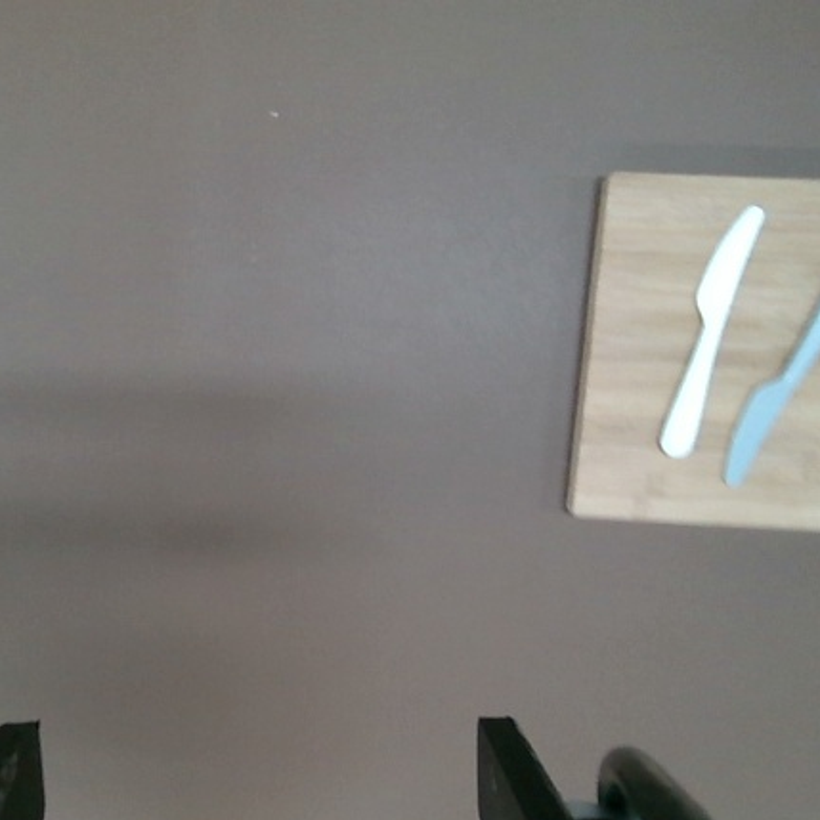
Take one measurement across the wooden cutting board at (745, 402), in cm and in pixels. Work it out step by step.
True span ≈ 24.1 cm
Opposite edges: (741, 524), (755, 178)
Apparent span = √((755 − 741)² + (524 − 178)²) = 346 px
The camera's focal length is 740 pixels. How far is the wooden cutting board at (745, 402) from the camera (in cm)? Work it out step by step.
Distance = focal length × true span ÷ apparent span = 740 × 24.1 ÷ 346 = 51.5 cm
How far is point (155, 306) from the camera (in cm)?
53.5
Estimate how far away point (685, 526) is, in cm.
54.6
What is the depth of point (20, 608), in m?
0.58
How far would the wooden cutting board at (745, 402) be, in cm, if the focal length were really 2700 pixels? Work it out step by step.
Distance = focal length × true span ÷ apparent span = 2700 × 24.1 ÷ 346 = 188.1 cm
